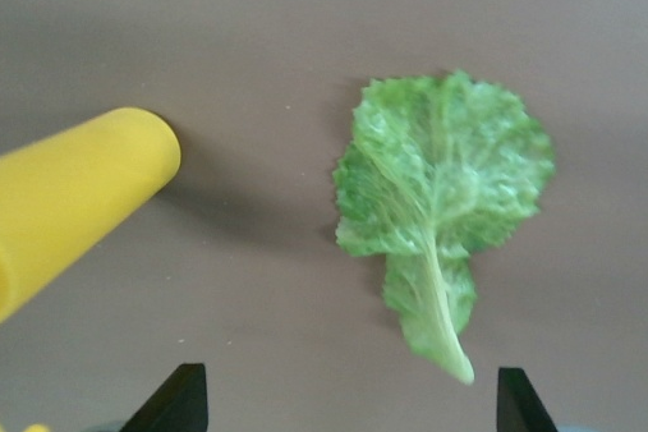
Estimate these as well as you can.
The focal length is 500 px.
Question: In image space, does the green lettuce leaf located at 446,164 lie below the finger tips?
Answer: no

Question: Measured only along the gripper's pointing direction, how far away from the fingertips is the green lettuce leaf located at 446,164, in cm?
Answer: 10.2

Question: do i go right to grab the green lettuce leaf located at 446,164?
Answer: yes

